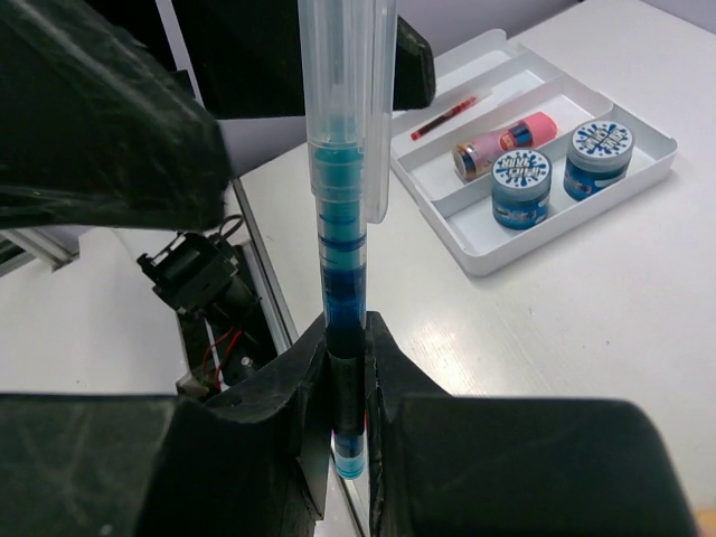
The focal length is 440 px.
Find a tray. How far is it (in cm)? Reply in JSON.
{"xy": [516, 83], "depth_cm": 65.4}
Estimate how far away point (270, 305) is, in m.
0.55
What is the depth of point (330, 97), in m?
0.07
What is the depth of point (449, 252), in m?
0.53
